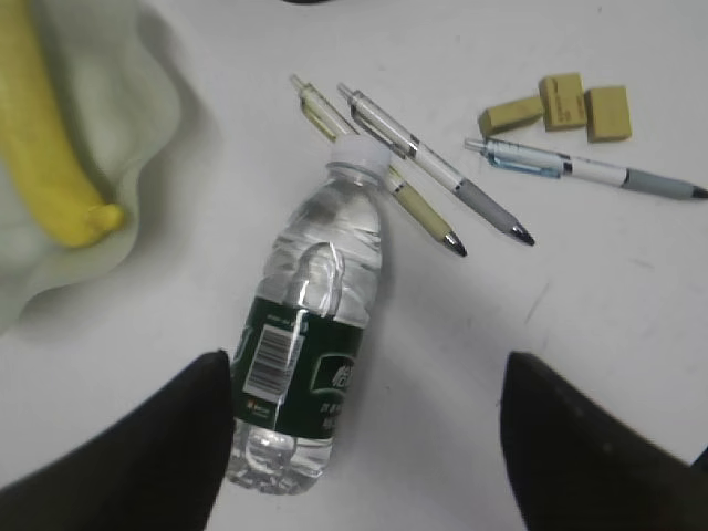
Tell me how wide the bottle is.
A) 1.4 inches B) 5.7 inches C) 3.5 inches D) 2.2 inches
D
Estimate the physical length of the bottle from the picture.
A) 23.1 inches B) 12.9 inches C) 7.2 inches D) 41.6 inches
C
So how far away from us is the bottle in this picture?
A) 5.7 inches B) 9.8 inches C) 29.4 inches D) 17.0 inches
B
